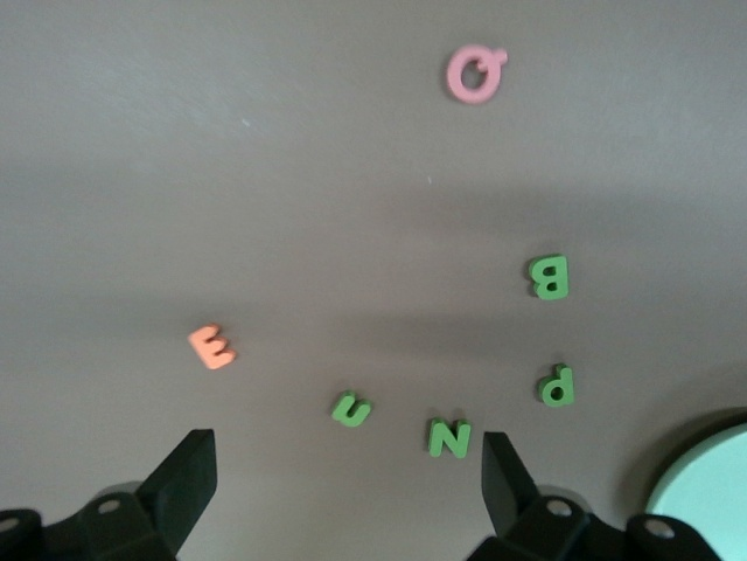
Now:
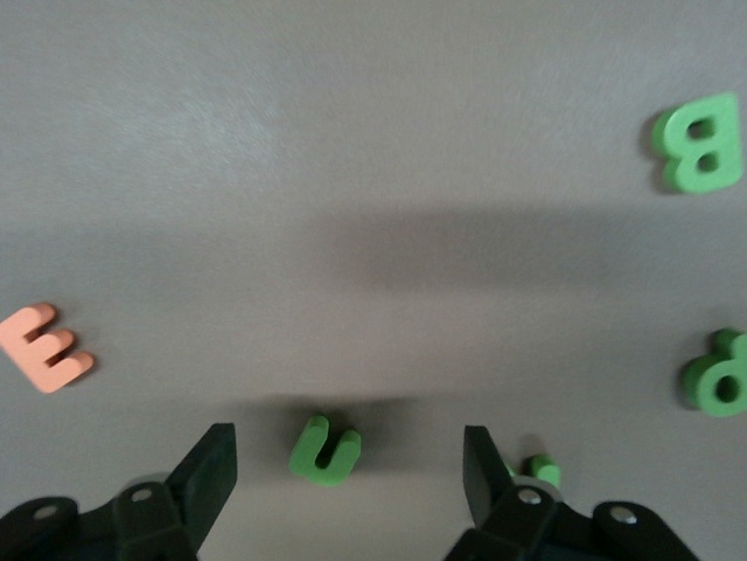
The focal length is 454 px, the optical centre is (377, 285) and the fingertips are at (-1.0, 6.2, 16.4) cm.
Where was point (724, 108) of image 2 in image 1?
[560, 263]
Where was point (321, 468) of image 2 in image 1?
[349, 417]
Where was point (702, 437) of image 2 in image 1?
[545, 416]
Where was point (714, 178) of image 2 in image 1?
[555, 293]
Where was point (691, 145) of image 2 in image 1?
[544, 278]
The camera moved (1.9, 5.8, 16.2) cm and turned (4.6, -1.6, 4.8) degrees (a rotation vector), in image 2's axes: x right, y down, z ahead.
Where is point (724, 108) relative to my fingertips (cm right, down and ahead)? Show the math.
In image 1: (560, 263)
Lens distortion: small
With the camera's turn undone = (560, 263) rotated by (-4.6, 1.6, -4.8) degrees = (574, 283)
Parallax in y = 283 - 108 = 175 px
Pixels from centre = 283 - 285 = -2 px
Depth = (focal length · move down - pixels from centre · move ahead) / parallax = (454 · 5.8 - (-2) · 16.2) / 175 = (2633.2 - (-32.4)) / 175 = 2665.6 / 175 = 15.2 cm
Right of the camera ≈ 11.8 cm
Down from the camera ≈ -6.0 cm
From the fingertips = (right, down, depth) - fingertips = (11.8, -6.0, 15.2) - (-1.0, 6.2, 16.4) = (12.8, -12.2, -1.2) cm
Is that point where the fingertips would close? no
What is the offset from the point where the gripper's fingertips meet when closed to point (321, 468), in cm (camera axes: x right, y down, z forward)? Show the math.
In image 1: (349, 417)
Lens distortion: small
With the camera's turn undone = (349, 417) rotated by (-4.6, 1.6, -4.8) degrees = (374, 459)
Parallax in x = 374 - 321 = 53 px
Pixels from centre = 374 - 377 = -3 px
Depth = (focal length · move right - pixels from centre · move ahead) / parallax = (454 · 1.9 - (-3) · 16.2) / 53 = (862.6 - (-48.6)) / 53 = 911.2 / 53 = 17.2 cm
Right of the camera = (x - centre x) · depth / focal length = (321 - 377) · 17.2 / 454 = -2.1 cm
Down from the camera = (y - centre y) · depth / focal length = (468 - 285) · 17.2 / 454 = 6.9 cm
From the fingertips = (right, down, depth) - fingertips = (-2.1, 6.9, 17.2) - (-1.0, 6.2, 16.4) = (-1.1, 0.7, 0.8) cm
Is that point where the fingertips would close? maybe
